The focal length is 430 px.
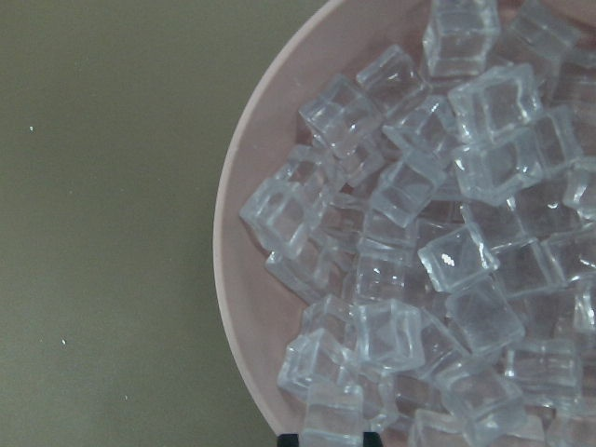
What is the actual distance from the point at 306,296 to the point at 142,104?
0.557ft

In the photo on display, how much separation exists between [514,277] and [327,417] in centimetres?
12.1

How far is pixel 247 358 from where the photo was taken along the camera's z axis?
0.173 metres

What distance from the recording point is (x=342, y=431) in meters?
0.160

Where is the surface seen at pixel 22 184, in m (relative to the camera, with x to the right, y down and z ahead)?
(-0.198, -0.030, 0.311)

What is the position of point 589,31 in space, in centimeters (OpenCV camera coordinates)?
(13.9, -9.3, 20.5)

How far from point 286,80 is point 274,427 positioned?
138 mm

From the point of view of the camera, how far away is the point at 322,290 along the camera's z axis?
228 millimetres

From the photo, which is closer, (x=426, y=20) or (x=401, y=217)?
(x=426, y=20)

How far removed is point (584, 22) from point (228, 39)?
0.192 m

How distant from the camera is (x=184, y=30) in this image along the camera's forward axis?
0.280 m

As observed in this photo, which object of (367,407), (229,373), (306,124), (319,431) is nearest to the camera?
(319,431)

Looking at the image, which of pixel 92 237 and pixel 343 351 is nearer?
pixel 343 351

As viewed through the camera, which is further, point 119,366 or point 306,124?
point 119,366

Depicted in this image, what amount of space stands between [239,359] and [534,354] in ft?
0.474

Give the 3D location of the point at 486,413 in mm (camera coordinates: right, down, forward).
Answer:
(83, 83, 191)

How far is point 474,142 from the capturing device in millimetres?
214

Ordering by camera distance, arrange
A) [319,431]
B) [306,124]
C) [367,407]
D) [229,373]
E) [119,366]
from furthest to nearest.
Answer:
1. [119,366]
2. [229,373]
3. [306,124]
4. [367,407]
5. [319,431]

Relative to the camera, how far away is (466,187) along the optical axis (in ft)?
0.717

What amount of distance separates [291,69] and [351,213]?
8.5 centimetres

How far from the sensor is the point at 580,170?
20.9cm

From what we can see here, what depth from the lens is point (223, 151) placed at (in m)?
0.267

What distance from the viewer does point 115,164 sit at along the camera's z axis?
0.289 m
